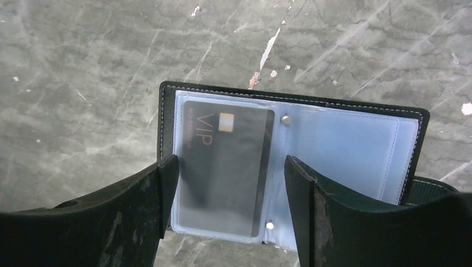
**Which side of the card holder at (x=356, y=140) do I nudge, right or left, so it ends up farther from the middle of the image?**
left

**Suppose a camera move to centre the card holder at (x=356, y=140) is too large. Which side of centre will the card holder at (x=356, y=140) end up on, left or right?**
left

